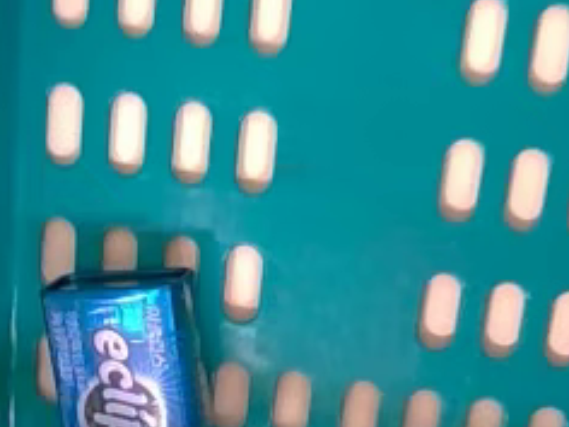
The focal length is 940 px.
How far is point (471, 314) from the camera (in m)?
0.27
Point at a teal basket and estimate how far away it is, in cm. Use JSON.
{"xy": [495, 32], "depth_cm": 24.5}
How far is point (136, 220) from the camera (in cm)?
26.5
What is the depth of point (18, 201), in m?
0.27
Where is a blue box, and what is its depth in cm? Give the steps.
Location: (126, 363)
Edges: (63, 420), (204, 401)
Span in the image = √((204 − 63)² + (420 − 401)²) = 142 px
True span ≈ 3.9 cm
Depth = focal length × true span / span in the image = 940 × 3.9 / 142 = 25.8 cm
